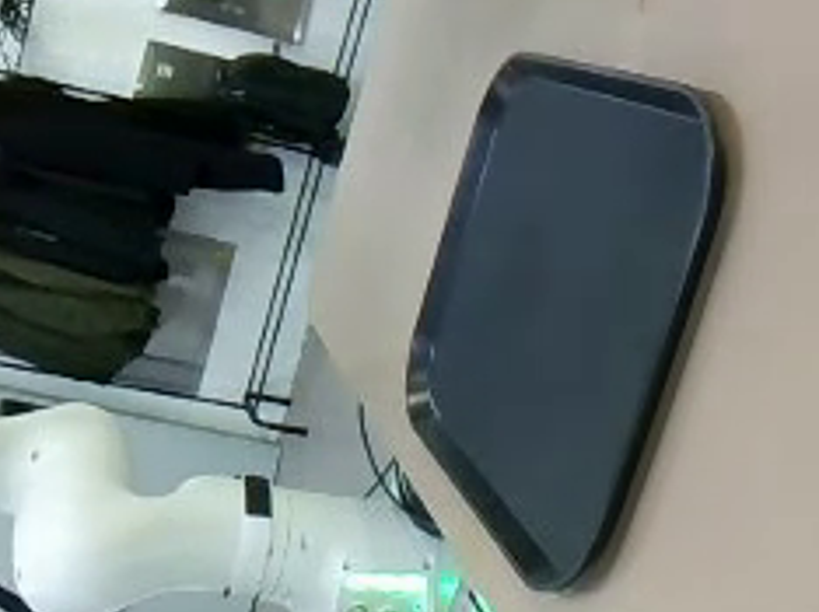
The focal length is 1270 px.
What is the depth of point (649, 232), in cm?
61.3
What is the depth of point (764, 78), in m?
0.54
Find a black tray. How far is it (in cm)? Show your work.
Position in the image: (582, 222)
Opposite edges: (492, 534), (626, 74)
Span in pixels = √((626 - 492)² + (534 - 74)²) = 479 px
True span ≈ 26.6 cm
Depth = focal length × true span / span in pixels = 1270 × 26.6 / 479 = 70.5 cm
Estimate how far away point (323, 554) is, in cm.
113.6
